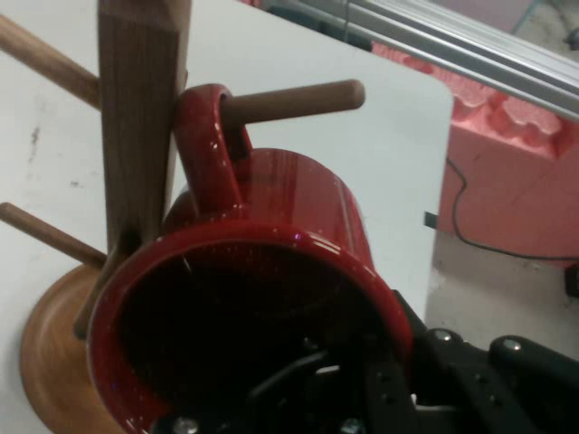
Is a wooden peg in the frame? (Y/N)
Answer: Y
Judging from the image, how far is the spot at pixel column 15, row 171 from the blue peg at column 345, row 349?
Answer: I don't see a blue peg.
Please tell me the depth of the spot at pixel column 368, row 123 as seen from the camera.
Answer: Somewhere near 58.4cm.
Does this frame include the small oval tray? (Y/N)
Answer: N
